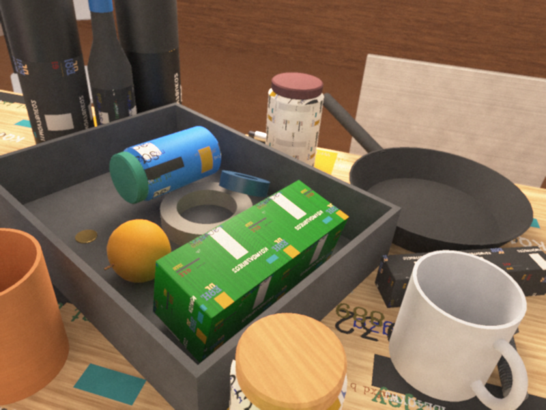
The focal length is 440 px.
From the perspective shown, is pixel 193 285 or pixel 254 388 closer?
pixel 254 388

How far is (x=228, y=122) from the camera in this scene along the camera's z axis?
9.285 ft

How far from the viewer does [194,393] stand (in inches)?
12.64

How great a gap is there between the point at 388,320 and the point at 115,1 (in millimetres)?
555

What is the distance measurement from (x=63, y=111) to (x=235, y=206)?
285 millimetres

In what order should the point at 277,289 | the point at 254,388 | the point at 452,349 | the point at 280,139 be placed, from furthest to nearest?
the point at 280,139, the point at 277,289, the point at 452,349, the point at 254,388

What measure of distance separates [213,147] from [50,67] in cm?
24.1

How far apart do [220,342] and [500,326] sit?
0.231 meters

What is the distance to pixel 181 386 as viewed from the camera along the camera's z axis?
1.094 feet

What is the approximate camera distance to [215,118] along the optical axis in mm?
2868

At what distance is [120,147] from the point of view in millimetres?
654

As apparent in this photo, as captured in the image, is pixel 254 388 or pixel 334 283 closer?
pixel 254 388

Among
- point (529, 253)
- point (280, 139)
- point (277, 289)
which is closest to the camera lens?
point (277, 289)

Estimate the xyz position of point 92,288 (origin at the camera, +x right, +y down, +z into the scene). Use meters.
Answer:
(-0.157, 0.073, 0.386)

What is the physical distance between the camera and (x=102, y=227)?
0.549 meters

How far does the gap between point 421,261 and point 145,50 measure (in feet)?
1.596

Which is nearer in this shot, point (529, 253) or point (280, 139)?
point (529, 253)

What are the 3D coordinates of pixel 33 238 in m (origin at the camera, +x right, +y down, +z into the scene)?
(-0.194, 0.027, 0.358)

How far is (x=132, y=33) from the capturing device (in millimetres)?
630

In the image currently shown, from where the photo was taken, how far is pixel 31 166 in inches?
22.20

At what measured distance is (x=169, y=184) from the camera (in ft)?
1.799

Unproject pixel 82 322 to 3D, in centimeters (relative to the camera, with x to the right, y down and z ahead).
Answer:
(-18.6, 11.4, 43.2)

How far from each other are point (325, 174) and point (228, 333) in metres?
0.238
